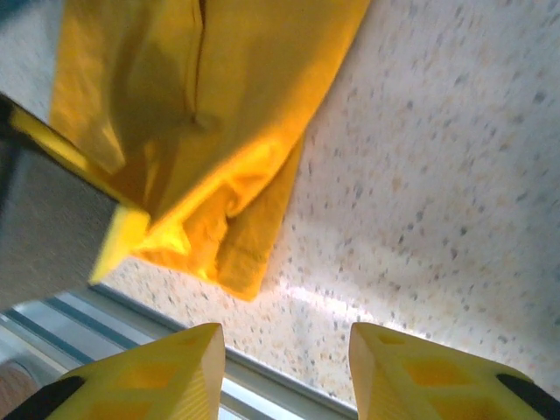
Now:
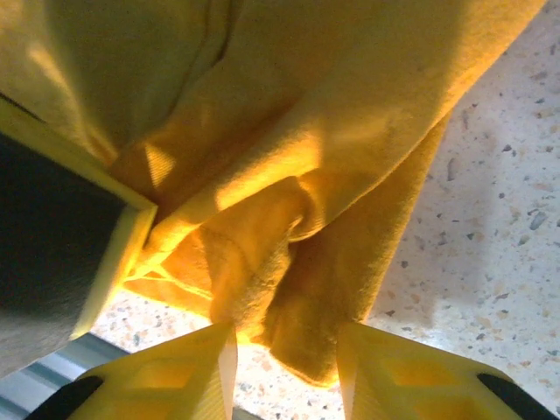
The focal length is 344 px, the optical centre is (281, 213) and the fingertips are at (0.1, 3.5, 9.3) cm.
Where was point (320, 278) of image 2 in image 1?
[242, 236]
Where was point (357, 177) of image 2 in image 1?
[258, 177]
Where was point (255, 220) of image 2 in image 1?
[209, 206]
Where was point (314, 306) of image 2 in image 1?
[238, 251]
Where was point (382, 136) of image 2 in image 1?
[268, 154]
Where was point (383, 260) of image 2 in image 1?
[274, 222]
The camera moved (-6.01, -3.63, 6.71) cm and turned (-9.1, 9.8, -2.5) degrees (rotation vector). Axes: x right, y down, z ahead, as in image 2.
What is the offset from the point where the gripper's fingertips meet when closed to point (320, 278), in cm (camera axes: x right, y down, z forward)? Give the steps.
Match in image 1: (242, 236)
Lens distortion: small
With the camera's turn undone = (242, 236) rotated by (9.1, -9.8, 2.5) degrees = (181, 178)
Shift in x = 181 - 320 = -139 px
Pixels from centre = 181 - 281 = -100 px
Depth = (focal length · move right - pixels from centre · move ahead) / shift = (344 · (-6.01) - (-100) · 6.71) / (-139) = (-2067.44 - (-671)) / (-139) = -1396.44 / (-139) = 10.0 cm
Right of the camera = (x - centre x) · depth / focal length = (320 - 281) · 10.0 / 344 = 1.1 cm
Down from the camera = (y - centre y) · depth / focal length = (278 - 213) · 10.0 / 344 = 1.9 cm
Offset = (right, down, depth) - fingertips = (1.1, 1.9, 10.0) - (0.1, 3.5, 9.3) = (1.0, -1.6, 0.7) cm
Between the fingers? maybe
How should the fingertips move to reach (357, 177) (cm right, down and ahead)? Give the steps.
Match in image 1: (258, 177)
Lens distortion: small
With the camera's turn undone = (258, 177) rotated by (9.1, -9.8, 2.5) degrees = (199, 116)
Shift in x = 199 - 357 = -158 px
Pixels from centre = 199 - 281 = -82 px
Depth = (focal length · move right - pixels from centre · move ahead) / shift = (344 · (-6.01) - (-82) · 6.71) / (-158) = (-2067.44 - (-550.22)) / (-158) = -1517.22 / (-158) = 9.6 cm
Right of the camera = (x - centre x) · depth / focal length = (357 - 281) · 9.6 / 344 = 2.1 cm
Down from the camera = (y - centre y) · depth / focal length = (177 - 213) · 9.6 / 344 = -1.0 cm
Offset = (right, down, depth) - fingertips = (2.1, -1.0, 9.6) - (0.1, 3.5, 9.3) = (2.0, -4.5, 0.3) cm
Between the fingers? no
